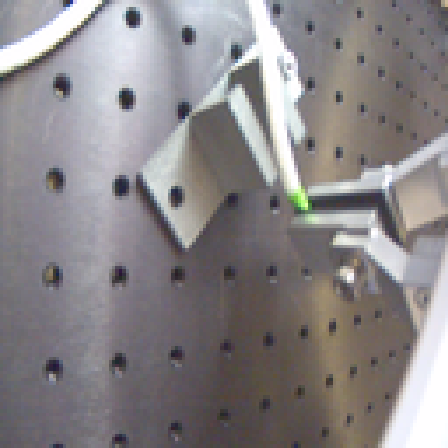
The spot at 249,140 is 3 cm above the tabletop.
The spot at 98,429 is 0 cm above the tabletop.
